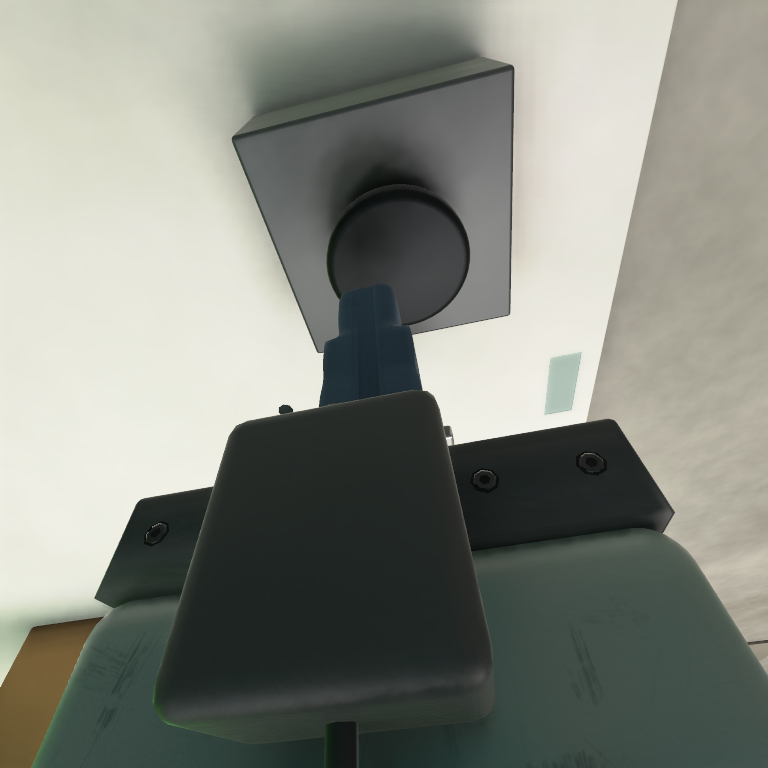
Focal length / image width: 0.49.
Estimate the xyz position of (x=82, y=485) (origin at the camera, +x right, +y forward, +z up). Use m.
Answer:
(-0.307, 0.406, -0.103)

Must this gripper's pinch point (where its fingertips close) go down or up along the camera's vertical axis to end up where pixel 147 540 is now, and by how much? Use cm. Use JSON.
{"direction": "down", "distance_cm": 5.5}

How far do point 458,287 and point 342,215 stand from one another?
6.2 centimetres

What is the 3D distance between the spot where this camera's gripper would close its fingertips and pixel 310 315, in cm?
8.3

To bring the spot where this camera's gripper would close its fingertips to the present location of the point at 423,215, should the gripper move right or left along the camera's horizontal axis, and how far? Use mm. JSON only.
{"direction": "right", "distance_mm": 21}

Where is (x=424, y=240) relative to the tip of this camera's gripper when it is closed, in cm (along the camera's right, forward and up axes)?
(2.2, 1.6, 3.6)

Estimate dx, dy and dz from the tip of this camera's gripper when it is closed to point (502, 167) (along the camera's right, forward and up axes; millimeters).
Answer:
(58, 26, 73)

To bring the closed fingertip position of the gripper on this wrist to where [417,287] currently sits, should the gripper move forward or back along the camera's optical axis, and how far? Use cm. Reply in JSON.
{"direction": "forward", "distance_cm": 3.1}

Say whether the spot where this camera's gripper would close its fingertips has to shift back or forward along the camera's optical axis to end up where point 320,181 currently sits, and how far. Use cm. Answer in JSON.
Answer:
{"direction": "forward", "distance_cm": 2.5}

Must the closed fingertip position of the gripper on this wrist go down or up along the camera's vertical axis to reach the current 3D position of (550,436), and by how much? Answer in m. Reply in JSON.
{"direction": "down", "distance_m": 0.036}

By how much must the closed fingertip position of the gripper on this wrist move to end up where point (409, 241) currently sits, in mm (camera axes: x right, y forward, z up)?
(15, 16, 35)

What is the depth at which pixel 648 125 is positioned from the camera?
0.218m

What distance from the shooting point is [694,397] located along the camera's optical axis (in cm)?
42.2

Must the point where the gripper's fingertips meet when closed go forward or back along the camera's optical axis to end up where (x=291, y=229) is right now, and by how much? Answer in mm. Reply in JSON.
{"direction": "forward", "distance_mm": 39}

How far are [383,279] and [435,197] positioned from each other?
0.133 ft

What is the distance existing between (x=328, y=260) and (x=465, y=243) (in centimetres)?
6.1

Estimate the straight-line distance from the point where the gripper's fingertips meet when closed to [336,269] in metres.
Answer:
0.038

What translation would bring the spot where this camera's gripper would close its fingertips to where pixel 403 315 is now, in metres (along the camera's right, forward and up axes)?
(0.014, 0.041, 0.008)

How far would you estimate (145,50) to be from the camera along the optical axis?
0.185 m

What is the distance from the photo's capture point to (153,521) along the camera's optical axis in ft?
0.250
